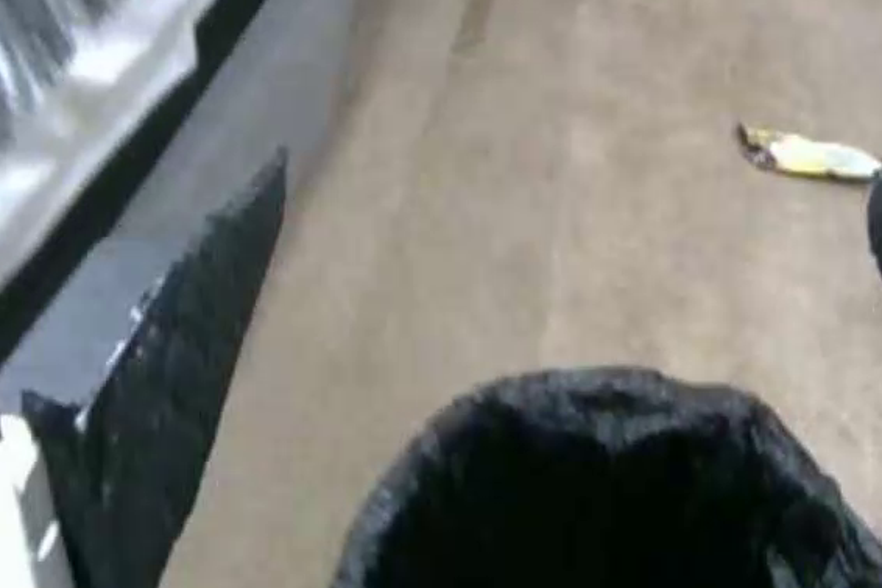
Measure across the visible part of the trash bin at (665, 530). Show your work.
Real size: about 25.5 cm
Edge pixels: (352, 528), (871, 532)
Size in the image = sqrt((871 - 352)^2 + (532 - 528)^2) = 519 px
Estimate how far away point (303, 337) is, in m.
0.823
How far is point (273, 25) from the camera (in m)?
0.887
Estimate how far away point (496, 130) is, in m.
1.080
